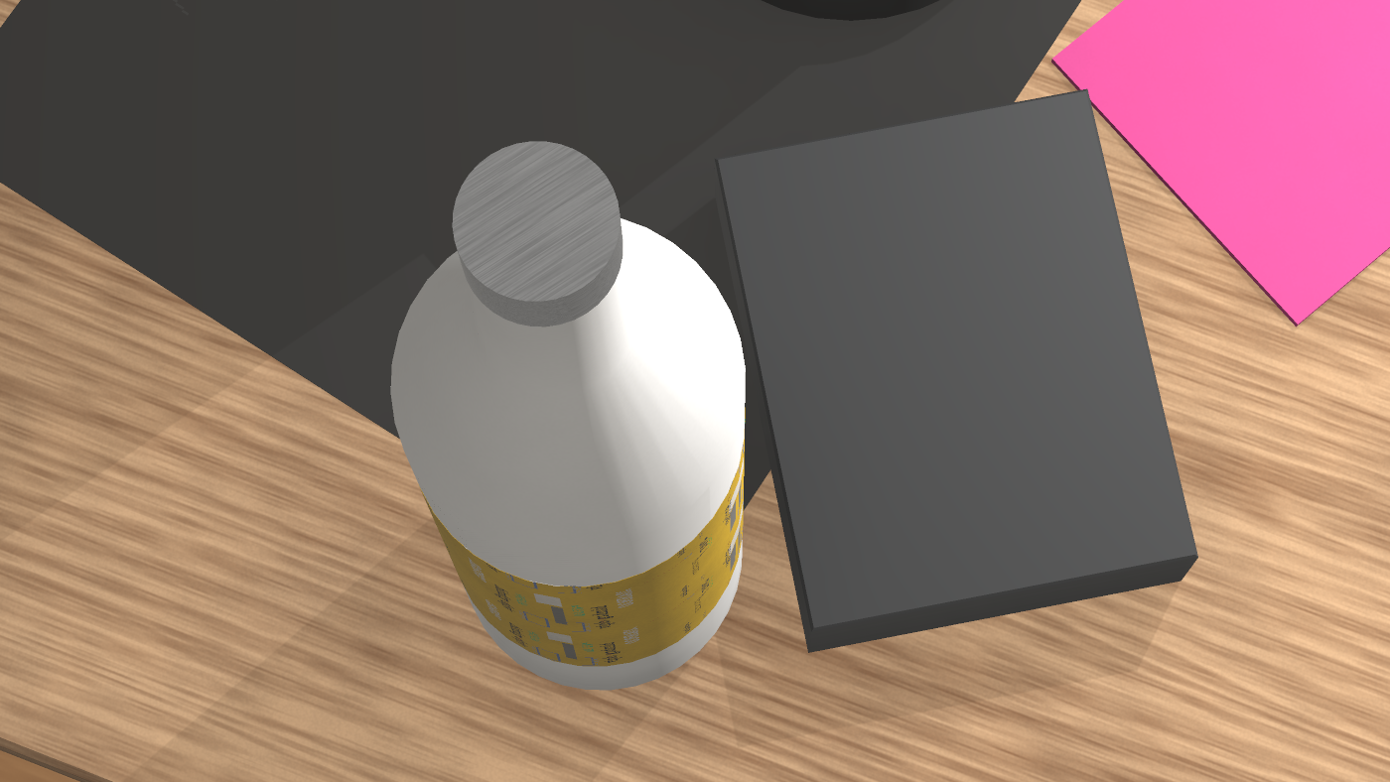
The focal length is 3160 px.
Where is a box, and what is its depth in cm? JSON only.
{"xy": [951, 370], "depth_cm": 83.2}
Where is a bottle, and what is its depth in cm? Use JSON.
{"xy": [576, 424], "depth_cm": 63.1}
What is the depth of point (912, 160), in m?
0.847
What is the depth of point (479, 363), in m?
0.628
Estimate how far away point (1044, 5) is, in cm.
89.4
